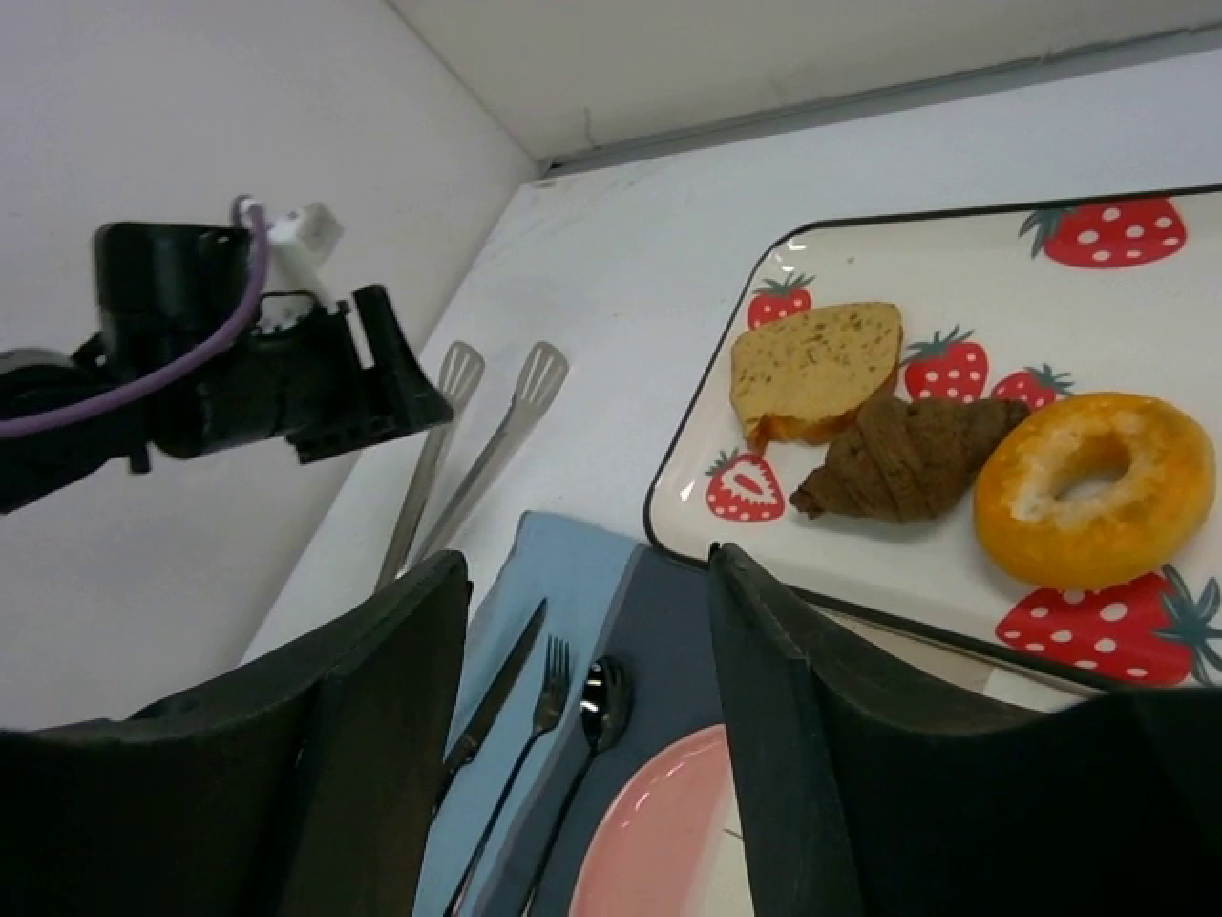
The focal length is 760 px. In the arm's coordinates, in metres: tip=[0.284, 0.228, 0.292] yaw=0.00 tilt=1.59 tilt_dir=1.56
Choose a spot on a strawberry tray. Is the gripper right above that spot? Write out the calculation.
Strawberry tray: at (1051, 300)
Where the gripper would land: (968, 846)
Gap right in the picture ≈ 0.128 m
Gap up in the picture ≈ 0.253 m
Picture right, in the arm's axes = (cos(yaw), sin(yaw)) = (cos(0.00), sin(0.00)) = (1.000, 0.000)
Picture up, in the arm's axes = (-sin(yaw), cos(yaw)) = (0.000, 1.000)
Move = gap right × picture right + gap up × picture up = 0.128 × (1.000, 0.000) + 0.253 × (0.000, 1.000) = (0.128, 0.253) m
New position = tip + move = (0.284, 0.228) + (0.128, 0.253) = (0.412, 0.481) m
Length of the move = √(0.128² + 0.253²) = 0.284 m
Lined up (within 0.02 m)? 0.284 ≥ 0.02, so no
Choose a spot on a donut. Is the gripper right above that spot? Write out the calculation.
Donut: at (1058, 539)
Where the gripper would land: (968, 846)
Gap right in the picture ≈ 0.080 m
Gap up in the picture ≈ 0.100 m
Picture right, in the arm's axes = (cos(yaw), sin(yaw)) = (cos(0.00), sin(0.00)) = (1.000, 0.000)
Picture up, in the arm's axes = (-sin(yaw), cos(yaw)) = (0.000, 1.000)
Move = gap right × picture right + gap up × picture up = 0.080 × (1.000, 0.000) + 0.100 × (0.000, 1.000) = (0.080, 0.100) m
New position = tip + move = (0.284, 0.228) + (0.080, 0.100) = (0.364, 0.328) m
Length of the move = √(0.080² + 0.100²) = 0.128 m
Lined up (within 0.02 m)? 0.128 ≥ 0.02, so no
